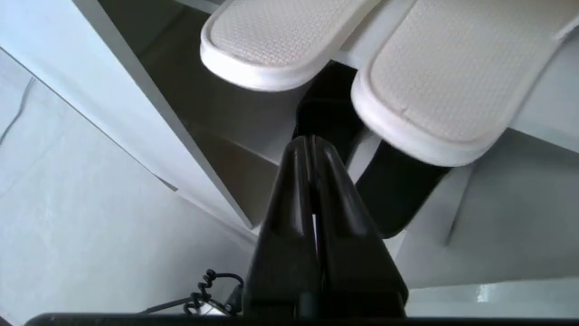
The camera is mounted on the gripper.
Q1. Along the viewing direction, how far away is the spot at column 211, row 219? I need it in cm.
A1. Somewhere near 74.6 centimeters.

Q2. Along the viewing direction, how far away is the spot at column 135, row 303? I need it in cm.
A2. Somewhere near 69.5 centimeters.

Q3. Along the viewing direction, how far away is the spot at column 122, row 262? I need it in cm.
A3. Somewhere near 73.5 centimeters.

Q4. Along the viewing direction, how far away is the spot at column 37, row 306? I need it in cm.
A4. Somewhere near 72.6 centimeters.

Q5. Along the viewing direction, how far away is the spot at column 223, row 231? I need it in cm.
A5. Somewhere near 72.8 centimeters.

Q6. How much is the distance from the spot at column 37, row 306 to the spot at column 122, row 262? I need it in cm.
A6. Just about 23.1 centimeters.

